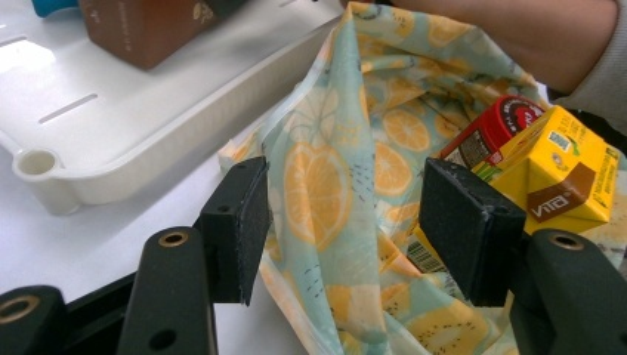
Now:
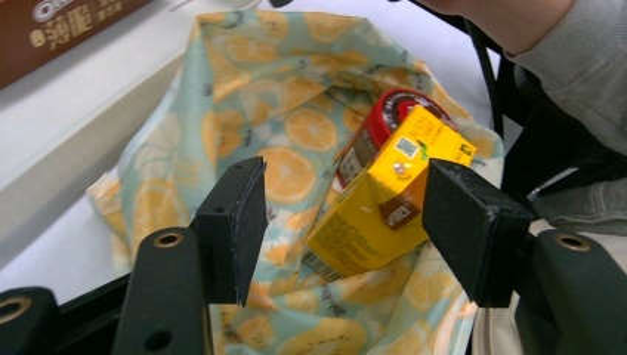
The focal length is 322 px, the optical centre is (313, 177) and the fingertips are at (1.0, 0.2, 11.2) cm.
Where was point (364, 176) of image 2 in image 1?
[520, 162]
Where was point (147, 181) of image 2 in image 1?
[299, 142]
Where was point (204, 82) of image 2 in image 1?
[357, 58]
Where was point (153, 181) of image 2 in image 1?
[304, 143]
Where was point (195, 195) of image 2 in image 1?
[357, 155]
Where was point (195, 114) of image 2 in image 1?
[353, 84]
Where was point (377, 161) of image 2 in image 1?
[535, 149]
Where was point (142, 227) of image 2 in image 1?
[300, 181]
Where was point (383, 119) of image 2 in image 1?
[502, 121]
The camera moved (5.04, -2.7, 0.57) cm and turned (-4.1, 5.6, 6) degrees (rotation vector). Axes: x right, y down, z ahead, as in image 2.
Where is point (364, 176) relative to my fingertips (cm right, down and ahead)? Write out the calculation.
In image 1: (520, 162)
Lens distortion: small
Corrected for the turn = (520, 162) rotated by (4.1, -5.6, -6) degrees = (476, 121)
Shift in x = 476 - 364 = 112 px
Pixels from centre = 476 - 313 = 163 px
Depth = (focal length * move right - pixels from centre * move ahead) / shift = (322 * 5.04 - 163 * 0.57) / 112 = (1622.88 - 92.91) / 112 = 1529.97 / 112 = 13.7 cm
Right of the camera = (x - centre x) * depth / focal length = (364 - 313) * 13.7 / 322 = 2.2 cm
Down from the camera = (y - centre y) * depth / focal length = (176 - 177) * 13.7 / 322 = 0.0 cm
From the fingertips = (right, down, depth) - fingertips = (2.2, 0.0, 13.7) - (1.0, 0.2, 11.2) = (1.2, -0.2, 2.5) cm
Between the fingers? no
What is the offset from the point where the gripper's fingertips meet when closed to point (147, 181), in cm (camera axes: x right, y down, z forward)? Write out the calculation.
In image 1: (299, 142)
Lens distortion: small
Corrected for the turn = (299, 142) rotated by (4.1, -5.6, -6) degrees = (262, 121)
Shift in x = 262 - 147 = 115 px
Pixels from centre = 262 - 313 = -51 px
Depth = (focal length * move right - pixels from centre * move ahead) / shift = (322 * 5.04 - (-51) * 0.57) / 115 = (1622.88 - (-29.07)) / 115 = 1651.95 / 115 = 14.4 cm
Right of the camera = (x - centre x) * depth / focal length = (147 - 313) * 14.4 / 322 = -7.4 cm
Down from the camera = (y - centre y) * depth / focal length = (181 - 177) * 14.4 / 322 = 0.2 cm
From the fingertips = (right, down, depth) - fingertips = (-7.4, 0.2, 14.4) - (1.0, 0.2, 11.2) = (-8.4, 0.0, 3.2) cm
Between the fingers? no
